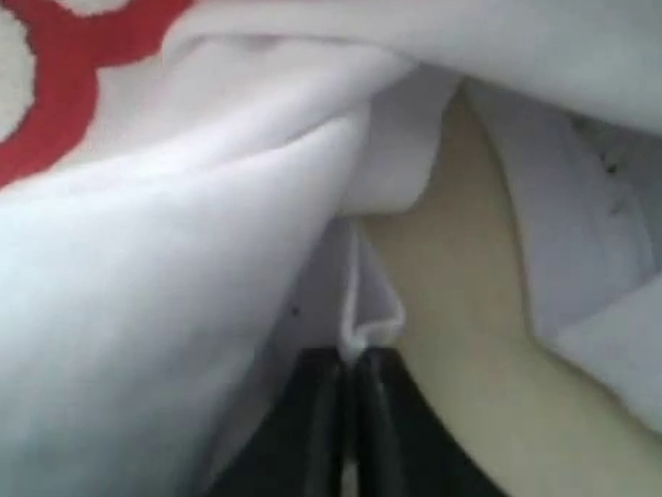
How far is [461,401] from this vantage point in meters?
0.139

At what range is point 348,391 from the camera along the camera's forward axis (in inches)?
4.23

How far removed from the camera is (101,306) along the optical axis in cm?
10.6

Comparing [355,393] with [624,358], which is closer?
[355,393]

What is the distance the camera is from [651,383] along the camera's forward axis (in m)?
0.134

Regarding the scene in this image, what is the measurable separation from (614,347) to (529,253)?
23 millimetres

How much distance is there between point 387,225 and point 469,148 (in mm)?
24

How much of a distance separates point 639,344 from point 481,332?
0.029 m

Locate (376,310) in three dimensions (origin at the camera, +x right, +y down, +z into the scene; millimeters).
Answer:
(8, 11, 131)

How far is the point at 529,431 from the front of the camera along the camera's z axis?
0.456 feet

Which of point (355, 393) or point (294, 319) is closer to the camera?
point (355, 393)

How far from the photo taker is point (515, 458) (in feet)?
0.453

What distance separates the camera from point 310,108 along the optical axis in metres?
0.109

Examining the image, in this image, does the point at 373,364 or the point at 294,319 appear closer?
the point at 373,364

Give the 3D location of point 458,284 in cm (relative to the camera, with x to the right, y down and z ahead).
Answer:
(2.5, 0.7, 14.4)

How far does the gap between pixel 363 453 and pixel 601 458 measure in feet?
0.198

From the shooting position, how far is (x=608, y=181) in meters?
0.145

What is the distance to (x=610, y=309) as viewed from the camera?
139mm

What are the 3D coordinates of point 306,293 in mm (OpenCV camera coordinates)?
(-4, 8, 130)

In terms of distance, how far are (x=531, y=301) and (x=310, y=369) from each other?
5.5 centimetres

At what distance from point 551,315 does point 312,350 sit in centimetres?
5.1
